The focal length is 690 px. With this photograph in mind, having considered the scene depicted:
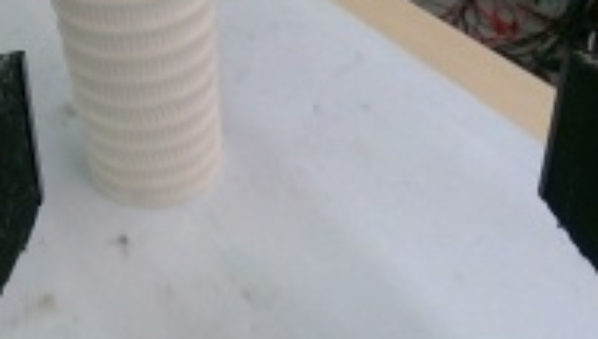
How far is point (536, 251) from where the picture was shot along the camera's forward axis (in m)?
0.373

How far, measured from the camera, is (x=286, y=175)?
405mm

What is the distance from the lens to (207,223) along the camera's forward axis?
377 mm

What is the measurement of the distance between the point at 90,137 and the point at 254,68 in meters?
0.154

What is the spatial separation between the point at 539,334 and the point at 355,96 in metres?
0.190

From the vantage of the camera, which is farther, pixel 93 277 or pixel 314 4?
pixel 314 4

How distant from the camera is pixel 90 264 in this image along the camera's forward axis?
353mm

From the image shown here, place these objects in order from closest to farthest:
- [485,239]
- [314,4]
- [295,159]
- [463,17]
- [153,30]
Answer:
[153,30] → [485,239] → [295,159] → [314,4] → [463,17]

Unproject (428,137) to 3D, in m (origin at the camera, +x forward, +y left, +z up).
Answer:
(0.434, -0.079, 0.020)

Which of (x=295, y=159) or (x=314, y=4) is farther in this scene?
(x=314, y=4)

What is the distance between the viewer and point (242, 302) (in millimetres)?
342

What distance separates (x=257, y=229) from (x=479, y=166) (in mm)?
139

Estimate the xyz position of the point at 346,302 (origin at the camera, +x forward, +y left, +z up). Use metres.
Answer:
(0.345, -0.022, -0.065)

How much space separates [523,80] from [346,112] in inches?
5.16

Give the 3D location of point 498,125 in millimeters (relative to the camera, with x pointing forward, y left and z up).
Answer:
(444, -124, 29)

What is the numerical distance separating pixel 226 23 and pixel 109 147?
0.195 m

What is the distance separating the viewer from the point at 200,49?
0.333 metres

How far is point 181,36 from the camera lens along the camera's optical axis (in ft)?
1.044

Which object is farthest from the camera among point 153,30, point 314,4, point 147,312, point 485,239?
point 314,4

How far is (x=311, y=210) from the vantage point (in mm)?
387

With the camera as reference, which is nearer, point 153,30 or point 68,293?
point 153,30

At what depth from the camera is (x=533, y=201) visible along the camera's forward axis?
399 millimetres

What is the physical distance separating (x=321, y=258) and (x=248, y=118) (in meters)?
0.118
